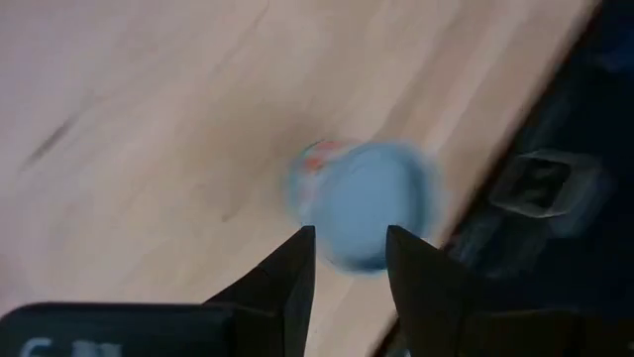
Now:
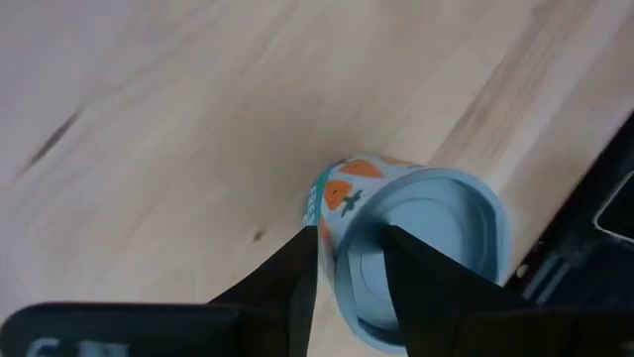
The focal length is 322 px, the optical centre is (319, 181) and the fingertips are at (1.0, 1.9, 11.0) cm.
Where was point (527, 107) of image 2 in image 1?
[443, 105]
